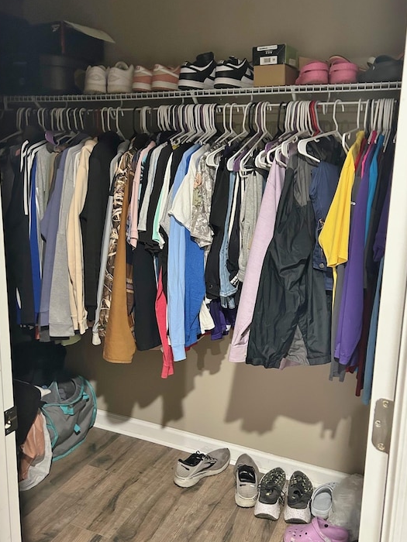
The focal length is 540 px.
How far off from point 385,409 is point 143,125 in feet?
6.27

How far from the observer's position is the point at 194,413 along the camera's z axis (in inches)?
109

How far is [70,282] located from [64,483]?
40.8 inches

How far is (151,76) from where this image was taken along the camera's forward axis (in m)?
2.35

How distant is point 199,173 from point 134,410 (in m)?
1.52

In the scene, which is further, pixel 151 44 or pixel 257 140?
pixel 151 44

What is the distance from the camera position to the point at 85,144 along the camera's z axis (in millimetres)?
2218

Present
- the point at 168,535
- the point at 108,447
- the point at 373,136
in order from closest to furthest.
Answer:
the point at 373,136
the point at 168,535
the point at 108,447

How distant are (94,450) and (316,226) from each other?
1763mm

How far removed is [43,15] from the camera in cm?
282

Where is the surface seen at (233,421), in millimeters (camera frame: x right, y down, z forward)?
(152, 757, 2684)

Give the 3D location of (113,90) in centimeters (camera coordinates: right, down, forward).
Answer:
(-40, -81, 240)

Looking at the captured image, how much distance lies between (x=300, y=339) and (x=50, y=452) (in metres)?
1.42

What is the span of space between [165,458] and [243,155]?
1.63m

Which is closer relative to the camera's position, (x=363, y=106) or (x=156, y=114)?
(x=363, y=106)

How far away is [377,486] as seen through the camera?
0.87 metres

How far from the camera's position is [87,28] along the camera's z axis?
8.31ft

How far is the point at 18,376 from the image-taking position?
2775mm

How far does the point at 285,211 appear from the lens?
1.85 metres

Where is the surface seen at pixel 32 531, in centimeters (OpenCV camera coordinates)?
(-70, 108, 222)

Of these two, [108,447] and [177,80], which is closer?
[177,80]

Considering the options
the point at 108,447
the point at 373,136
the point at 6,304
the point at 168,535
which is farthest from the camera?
the point at 108,447

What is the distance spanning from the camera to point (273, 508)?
7.57ft
